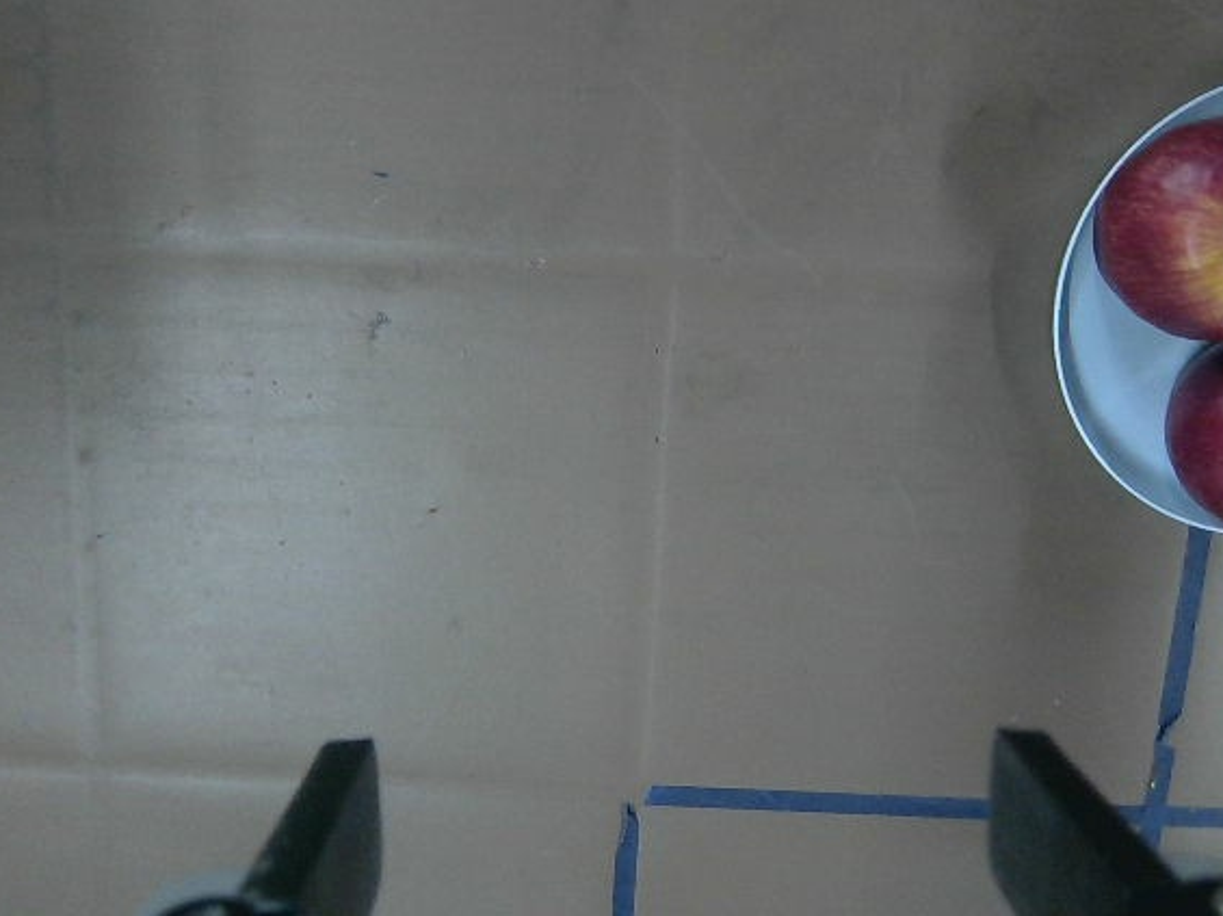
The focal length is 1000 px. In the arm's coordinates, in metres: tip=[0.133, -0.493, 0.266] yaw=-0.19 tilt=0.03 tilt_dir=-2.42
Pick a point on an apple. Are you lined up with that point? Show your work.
Apple: at (1193, 213)
Spot straight below the gripper: (648, 459)
Offset right in the image ≈ 0.184 m
Offset up in the image ≈ 0.096 m
Image right, in the arm's axes = (cos(yaw), sin(yaw)) = (cos(-0.19), sin(-0.19)) = (0.982, -0.189)
Image up, in the arm's axes = (-sin(yaw), cos(yaw)) = (0.189, 0.982)
Move = offset right * image right + offset up * image up = 0.184 * (0.982, -0.189) + 0.096 * (0.189, 0.982) = (0.199, 0.059) m
New position = tip + move = (0.133, -0.493) + (0.199, 0.059) = (0.332, -0.434) m
Distance to move = sqrt(0.199^2 + 0.059^2) = 0.208 m
Lined up (within 0.02 m)? 0.208 >= 0.02, so no
